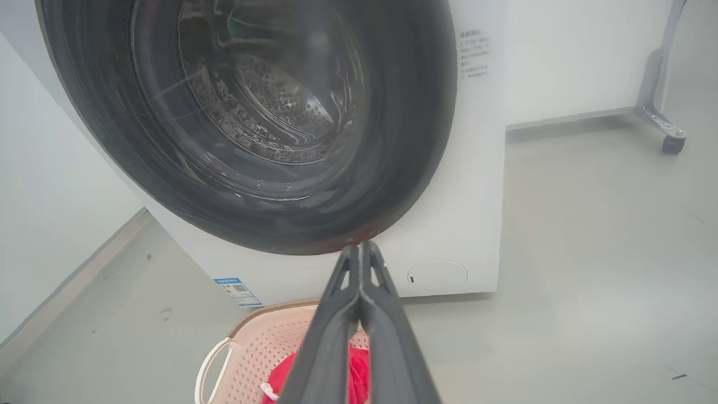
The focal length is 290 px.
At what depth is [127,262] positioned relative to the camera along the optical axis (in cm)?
89.8

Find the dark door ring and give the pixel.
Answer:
(426, 167)

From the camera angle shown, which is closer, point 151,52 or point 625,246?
point 151,52

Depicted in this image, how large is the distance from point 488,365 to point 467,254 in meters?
0.186

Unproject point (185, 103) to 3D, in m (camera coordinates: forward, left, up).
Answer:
(0.404, 0.243, 0.137)

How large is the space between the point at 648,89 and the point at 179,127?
1.119 m

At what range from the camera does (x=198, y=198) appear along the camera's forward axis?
414 millimetres

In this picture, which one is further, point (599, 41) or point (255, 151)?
point (599, 41)

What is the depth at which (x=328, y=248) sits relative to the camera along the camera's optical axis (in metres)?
0.443

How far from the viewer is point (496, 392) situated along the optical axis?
15.93 inches

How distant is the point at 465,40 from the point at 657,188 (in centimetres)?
58.4

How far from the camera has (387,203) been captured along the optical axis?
37.4cm

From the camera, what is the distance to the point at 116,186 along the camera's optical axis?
95.1cm

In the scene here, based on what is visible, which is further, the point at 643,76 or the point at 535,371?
the point at 643,76

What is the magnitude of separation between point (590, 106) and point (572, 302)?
0.636 m

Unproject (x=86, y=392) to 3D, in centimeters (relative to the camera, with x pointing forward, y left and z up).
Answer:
(55.3, 59.6, -41.3)

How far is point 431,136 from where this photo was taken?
0.995 feet

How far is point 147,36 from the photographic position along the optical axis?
32.4 centimetres
